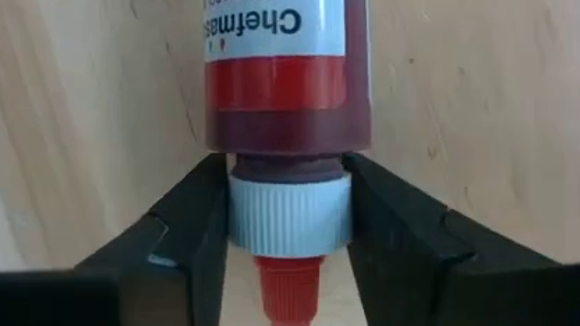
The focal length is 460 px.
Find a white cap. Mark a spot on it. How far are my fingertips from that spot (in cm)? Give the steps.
Where the fingertips would meet: at (293, 178), depth: about 10.9 cm
White cap: at (290, 216), depth: about 8.5 cm
Ahead = object depth - fingertip depth = 8.5 - 10.9 = -2.4 cm
Right of the fingertips: about -0.3 cm
Down from the fingertips: about 0.3 cm
Distance = sqrt(ahead^2 + right^2 + down^2) = sqrt((-2.4)^2 + (-0.3)^2 + 0.3^2) = 2.4 cm
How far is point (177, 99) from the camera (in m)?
0.118
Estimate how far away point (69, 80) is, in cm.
12.3
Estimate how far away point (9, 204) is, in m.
0.126
